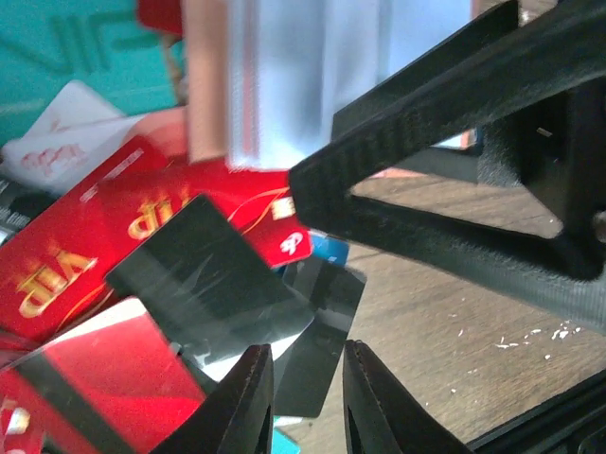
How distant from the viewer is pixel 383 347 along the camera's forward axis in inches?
9.18

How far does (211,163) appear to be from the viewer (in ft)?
0.519

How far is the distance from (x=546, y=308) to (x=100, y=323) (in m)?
0.150

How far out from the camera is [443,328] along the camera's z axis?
25.3cm

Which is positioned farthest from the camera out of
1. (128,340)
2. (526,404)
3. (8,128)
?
(526,404)

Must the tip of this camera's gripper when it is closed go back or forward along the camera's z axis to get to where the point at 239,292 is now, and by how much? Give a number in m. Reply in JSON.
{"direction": "forward", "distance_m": 0.076}

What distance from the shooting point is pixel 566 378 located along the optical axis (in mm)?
337

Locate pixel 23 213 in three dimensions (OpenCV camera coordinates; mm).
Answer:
(-103, -6, 133)

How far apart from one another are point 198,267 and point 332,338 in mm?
88

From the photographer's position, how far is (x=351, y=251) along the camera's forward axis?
0.680ft

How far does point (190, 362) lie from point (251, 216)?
0.072 m

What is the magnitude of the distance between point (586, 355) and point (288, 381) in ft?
1.024

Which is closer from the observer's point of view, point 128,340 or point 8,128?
point 8,128

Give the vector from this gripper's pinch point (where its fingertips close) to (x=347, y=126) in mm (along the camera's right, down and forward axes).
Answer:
(15, -75, 48)

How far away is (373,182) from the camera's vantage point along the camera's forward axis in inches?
8.03

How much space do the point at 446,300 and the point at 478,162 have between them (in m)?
0.130

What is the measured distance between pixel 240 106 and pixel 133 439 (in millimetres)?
152

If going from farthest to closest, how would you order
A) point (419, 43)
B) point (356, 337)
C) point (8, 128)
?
point (356, 337)
point (419, 43)
point (8, 128)

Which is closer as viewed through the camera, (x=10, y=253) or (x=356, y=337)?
(x=10, y=253)

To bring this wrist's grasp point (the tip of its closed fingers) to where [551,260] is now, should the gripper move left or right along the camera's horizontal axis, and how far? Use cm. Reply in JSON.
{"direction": "right", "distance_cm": 4.9}

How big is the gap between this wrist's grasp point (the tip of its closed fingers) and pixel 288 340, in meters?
0.096

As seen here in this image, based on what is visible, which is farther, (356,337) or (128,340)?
(356,337)

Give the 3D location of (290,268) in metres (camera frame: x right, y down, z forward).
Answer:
(-0.008, 0.019, 0.186)

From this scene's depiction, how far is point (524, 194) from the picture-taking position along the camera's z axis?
0.258m

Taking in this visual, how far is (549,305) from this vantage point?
0.245 ft

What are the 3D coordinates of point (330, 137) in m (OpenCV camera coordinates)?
(0.011, -0.041, 0.162)

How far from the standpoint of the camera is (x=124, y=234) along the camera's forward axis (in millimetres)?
147
